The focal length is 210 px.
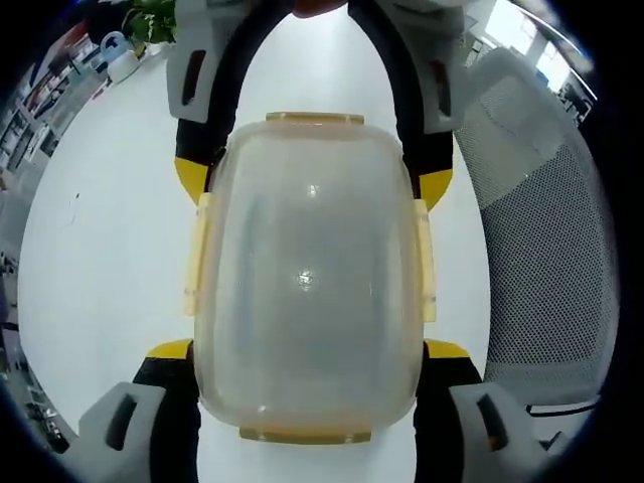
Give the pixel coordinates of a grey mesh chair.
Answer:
(543, 242)

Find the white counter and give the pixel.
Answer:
[112,242]

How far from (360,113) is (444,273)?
0.195m

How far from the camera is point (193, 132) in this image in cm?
7.8

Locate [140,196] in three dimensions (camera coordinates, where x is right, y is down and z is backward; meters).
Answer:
(-0.201, -0.054, -0.176)

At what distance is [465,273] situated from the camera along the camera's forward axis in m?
0.163

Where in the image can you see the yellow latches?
(305,119)

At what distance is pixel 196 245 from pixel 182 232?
0.323 ft

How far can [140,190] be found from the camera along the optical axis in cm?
17.9

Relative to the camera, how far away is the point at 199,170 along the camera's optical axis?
0.094 meters

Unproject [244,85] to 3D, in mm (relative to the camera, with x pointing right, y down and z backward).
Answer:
(-104, -227, -229)

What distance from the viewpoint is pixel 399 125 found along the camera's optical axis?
8.4 centimetres

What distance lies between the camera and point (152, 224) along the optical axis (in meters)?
0.167

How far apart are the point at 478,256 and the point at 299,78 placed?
0.313 meters

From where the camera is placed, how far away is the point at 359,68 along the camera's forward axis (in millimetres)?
249

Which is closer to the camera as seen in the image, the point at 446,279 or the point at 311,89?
the point at 446,279

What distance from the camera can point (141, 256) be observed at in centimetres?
15.8

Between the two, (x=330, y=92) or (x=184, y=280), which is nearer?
(x=184, y=280)

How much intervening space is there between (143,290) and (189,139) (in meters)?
0.157

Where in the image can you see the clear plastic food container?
(307, 277)
